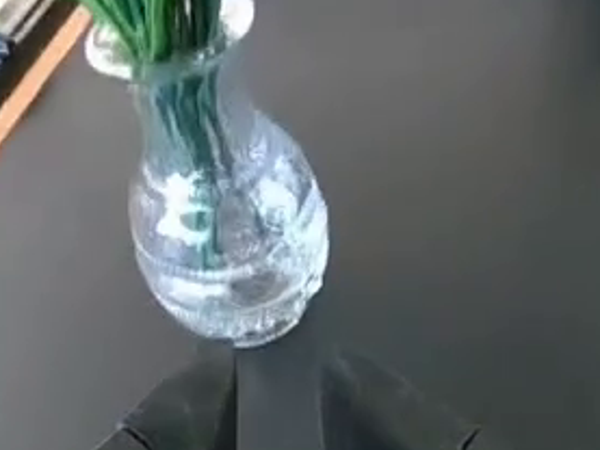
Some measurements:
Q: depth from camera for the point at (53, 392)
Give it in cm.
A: 28.0 centimetres
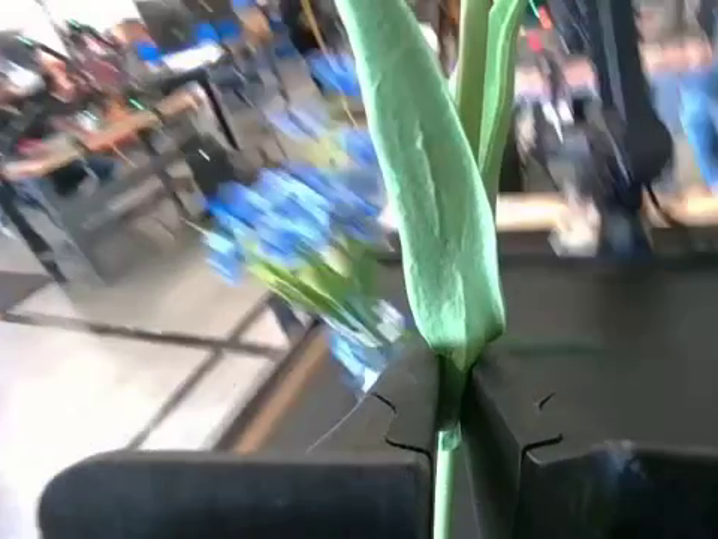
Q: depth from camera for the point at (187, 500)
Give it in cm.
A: 3.5 centimetres
